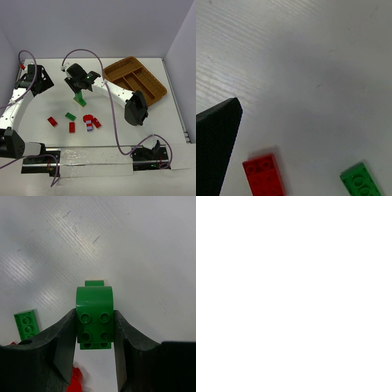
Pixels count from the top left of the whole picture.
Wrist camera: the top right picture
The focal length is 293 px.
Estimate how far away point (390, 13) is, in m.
0.317
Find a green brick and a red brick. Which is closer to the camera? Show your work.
Green brick: pixel (364, 190), depth ≈ 34.0 cm
Red brick: pixel (265, 183), depth ≈ 30.9 cm
Depths: 30.9 < 34.0
Answer: red brick
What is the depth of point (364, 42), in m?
0.318
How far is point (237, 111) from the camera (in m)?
0.146
